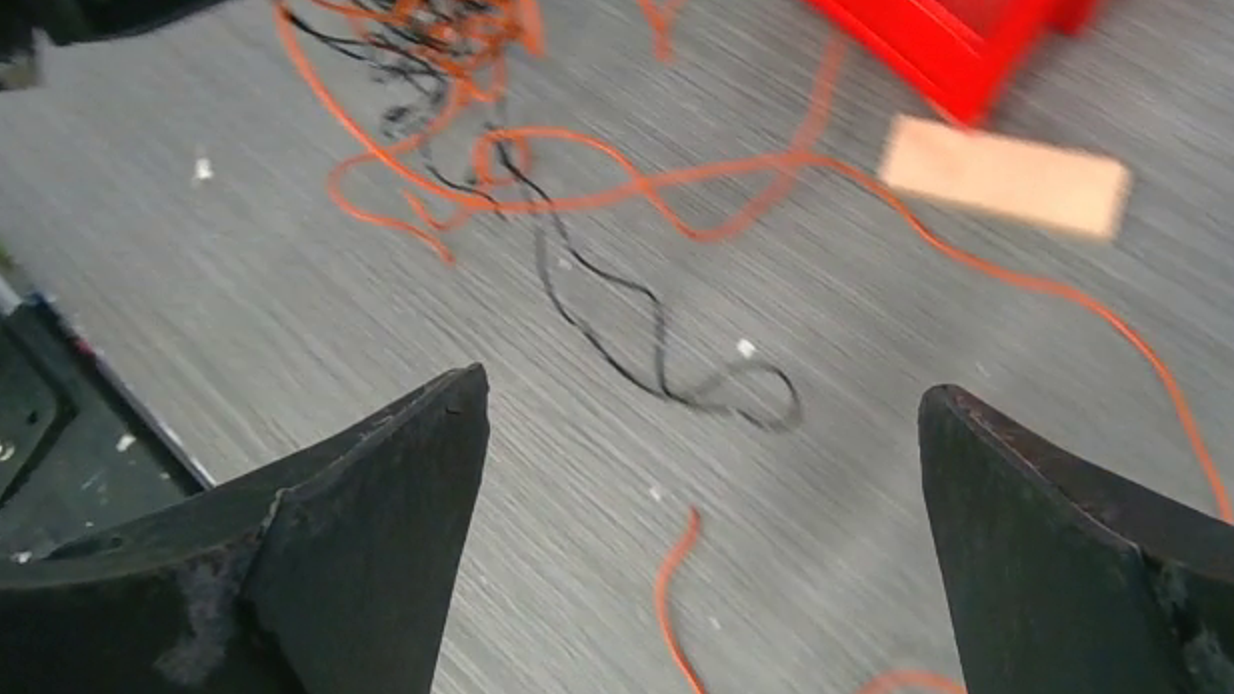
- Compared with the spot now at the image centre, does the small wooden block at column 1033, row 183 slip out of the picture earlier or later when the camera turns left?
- Earlier.
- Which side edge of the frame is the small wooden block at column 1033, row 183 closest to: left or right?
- Right.
